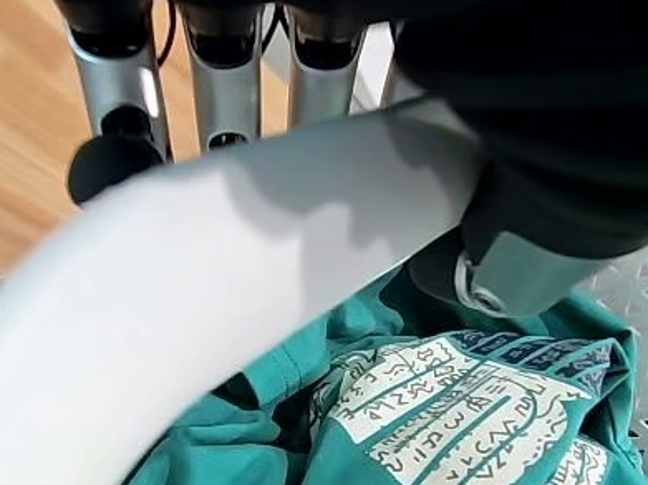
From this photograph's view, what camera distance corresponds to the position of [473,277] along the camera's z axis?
0.10 metres

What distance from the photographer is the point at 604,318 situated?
22.8 centimetres

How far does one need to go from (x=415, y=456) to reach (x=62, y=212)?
0.27 metres

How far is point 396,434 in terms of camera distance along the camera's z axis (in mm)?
168

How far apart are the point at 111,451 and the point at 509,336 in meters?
0.18

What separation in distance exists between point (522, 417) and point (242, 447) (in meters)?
0.10

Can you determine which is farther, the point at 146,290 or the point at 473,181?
the point at 473,181

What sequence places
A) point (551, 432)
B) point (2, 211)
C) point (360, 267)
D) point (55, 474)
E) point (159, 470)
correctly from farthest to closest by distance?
point (2, 211) → point (551, 432) → point (159, 470) → point (360, 267) → point (55, 474)

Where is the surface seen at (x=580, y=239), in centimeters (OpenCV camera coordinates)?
(4.1, 0.0, 8.3)

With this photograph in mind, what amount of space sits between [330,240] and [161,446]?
114 millimetres

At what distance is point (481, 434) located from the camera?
0.17 meters

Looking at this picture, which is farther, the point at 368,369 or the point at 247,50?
the point at 368,369

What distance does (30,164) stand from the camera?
321mm

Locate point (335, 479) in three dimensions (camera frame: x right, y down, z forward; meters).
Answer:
(0.004, 0.075, 0.156)

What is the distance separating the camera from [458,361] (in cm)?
19.3

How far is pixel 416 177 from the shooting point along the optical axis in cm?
8.4

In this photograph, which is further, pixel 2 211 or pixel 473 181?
pixel 2 211

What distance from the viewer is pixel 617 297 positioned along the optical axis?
234 mm

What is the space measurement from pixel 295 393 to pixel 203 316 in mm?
127

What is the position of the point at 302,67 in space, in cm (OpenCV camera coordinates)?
(-0.5, -4.1, 12.6)

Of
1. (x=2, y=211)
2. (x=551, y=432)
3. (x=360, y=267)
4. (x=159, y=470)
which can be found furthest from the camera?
(x=2, y=211)

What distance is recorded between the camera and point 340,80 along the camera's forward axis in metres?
0.13
